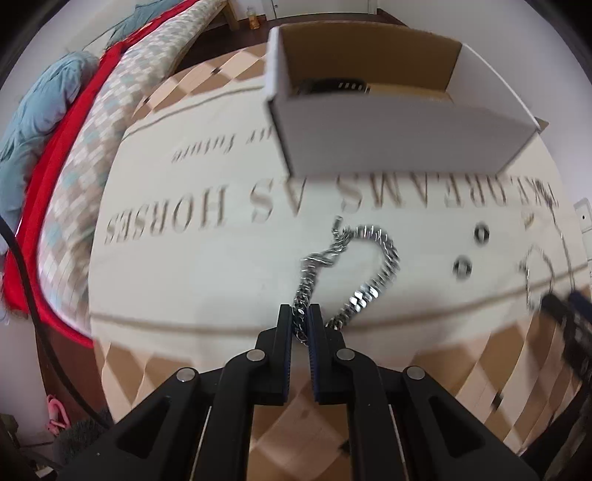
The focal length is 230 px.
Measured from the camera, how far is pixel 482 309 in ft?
0.37

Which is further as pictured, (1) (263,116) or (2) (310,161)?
(1) (263,116)

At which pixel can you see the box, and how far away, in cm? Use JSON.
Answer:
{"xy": [389, 144], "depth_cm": 11.5}

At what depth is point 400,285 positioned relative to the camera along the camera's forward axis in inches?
4.97

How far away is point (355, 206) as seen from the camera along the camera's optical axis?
0.467ft

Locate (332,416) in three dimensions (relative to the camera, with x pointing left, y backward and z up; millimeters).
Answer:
(-21, -110, -101)

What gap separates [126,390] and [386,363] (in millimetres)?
211

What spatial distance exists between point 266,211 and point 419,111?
0.11 meters

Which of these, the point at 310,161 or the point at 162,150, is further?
the point at 162,150

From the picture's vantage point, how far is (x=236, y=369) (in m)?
0.06

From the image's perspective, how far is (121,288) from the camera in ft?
0.49

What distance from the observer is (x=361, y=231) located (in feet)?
0.45

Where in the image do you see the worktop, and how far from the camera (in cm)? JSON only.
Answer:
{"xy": [207, 281], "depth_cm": 14.2}

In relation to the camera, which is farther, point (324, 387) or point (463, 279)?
point (463, 279)

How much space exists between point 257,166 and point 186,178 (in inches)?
2.50

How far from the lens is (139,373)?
13.0 cm

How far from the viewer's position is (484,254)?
12.1 cm

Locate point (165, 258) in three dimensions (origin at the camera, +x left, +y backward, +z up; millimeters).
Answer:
(100, -151, -6)

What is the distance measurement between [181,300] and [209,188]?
87 mm

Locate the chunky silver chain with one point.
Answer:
[390,261]
